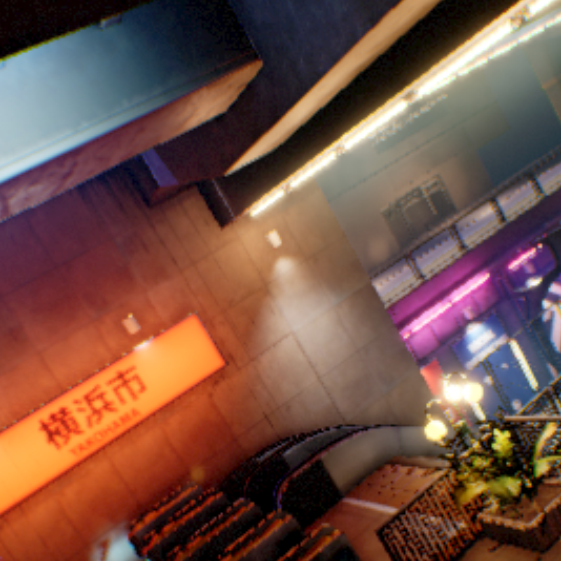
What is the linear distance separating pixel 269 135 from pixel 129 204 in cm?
660

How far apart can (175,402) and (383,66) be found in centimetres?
975

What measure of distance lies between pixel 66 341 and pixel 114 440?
265 cm

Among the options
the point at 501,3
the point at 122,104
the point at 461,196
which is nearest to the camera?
the point at 501,3

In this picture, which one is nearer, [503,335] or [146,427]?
[146,427]

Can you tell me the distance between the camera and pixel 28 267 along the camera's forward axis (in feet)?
52.9

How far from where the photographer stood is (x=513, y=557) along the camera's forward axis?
8671mm

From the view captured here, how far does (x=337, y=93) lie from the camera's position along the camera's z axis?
467 inches

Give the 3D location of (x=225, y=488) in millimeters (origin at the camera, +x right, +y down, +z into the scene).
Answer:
(-1389, 5320, 16491)

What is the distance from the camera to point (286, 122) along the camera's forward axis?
38.4 feet

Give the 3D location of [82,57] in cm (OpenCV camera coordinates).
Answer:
(-267, -293, 962)

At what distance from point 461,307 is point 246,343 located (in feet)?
38.1

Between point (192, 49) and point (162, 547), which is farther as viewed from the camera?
point (162, 547)

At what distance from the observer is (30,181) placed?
9554 mm

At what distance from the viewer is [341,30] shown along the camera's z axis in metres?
9.07

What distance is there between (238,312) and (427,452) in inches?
250

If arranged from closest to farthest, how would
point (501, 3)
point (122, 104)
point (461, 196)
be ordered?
point (501, 3)
point (122, 104)
point (461, 196)

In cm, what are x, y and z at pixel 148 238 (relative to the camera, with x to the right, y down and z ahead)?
(-338, -98, 1745)

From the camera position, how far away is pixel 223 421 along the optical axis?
17.3 meters

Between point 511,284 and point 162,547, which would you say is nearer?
point 162,547

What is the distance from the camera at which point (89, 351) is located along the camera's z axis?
53.5 feet

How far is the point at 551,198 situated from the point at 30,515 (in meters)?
24.2

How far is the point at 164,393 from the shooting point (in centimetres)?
1665
